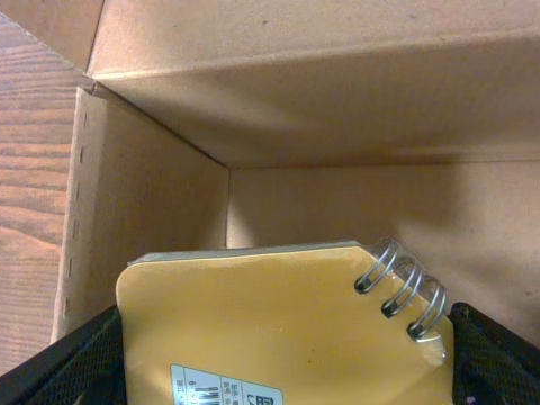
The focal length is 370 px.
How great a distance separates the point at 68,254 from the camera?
0.325 ft

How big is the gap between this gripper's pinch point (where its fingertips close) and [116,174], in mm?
70

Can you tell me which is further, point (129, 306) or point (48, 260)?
point (48, 260)

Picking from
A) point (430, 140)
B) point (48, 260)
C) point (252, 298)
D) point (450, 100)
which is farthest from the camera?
point (48, 260)

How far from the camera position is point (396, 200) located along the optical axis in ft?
0.565

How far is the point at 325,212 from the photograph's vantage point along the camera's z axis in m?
0.181

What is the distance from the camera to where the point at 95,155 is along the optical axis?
0.107 meters

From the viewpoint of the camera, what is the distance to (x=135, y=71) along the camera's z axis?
0.337 feet

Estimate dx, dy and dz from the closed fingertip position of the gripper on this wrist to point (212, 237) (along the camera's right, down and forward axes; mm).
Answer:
(-31, -17, 82)

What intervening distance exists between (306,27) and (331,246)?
55mm

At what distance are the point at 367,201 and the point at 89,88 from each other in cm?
12.6

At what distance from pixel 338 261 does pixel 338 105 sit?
5.5 centimetres

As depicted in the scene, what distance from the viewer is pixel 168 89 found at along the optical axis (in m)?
0.108

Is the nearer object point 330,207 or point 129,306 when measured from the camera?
point 129,306

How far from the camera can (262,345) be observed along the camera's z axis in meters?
0.079

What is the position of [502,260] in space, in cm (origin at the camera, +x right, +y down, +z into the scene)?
(10.3, 2.6, 15.6)

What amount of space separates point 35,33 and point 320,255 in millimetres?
91

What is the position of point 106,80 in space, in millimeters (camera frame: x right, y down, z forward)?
(-47, -35, 106)

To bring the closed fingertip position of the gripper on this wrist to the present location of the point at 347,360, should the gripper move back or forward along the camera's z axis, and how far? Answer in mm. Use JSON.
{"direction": "back", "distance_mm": 18}

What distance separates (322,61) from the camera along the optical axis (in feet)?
0.293

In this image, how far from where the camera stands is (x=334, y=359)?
0.254 ft

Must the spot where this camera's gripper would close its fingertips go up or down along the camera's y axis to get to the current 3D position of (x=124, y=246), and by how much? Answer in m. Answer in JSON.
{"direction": "up", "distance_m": 0.020}

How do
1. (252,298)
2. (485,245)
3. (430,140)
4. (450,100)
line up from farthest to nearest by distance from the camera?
(485,245) > (430,140) > (450,100) > (252,298)

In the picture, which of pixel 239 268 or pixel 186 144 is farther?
pixel 186 144

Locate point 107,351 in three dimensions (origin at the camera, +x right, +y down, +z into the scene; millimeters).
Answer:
(-34, 31, 77)

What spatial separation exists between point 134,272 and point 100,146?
0.045 metres

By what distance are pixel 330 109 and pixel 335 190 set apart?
7.1cm
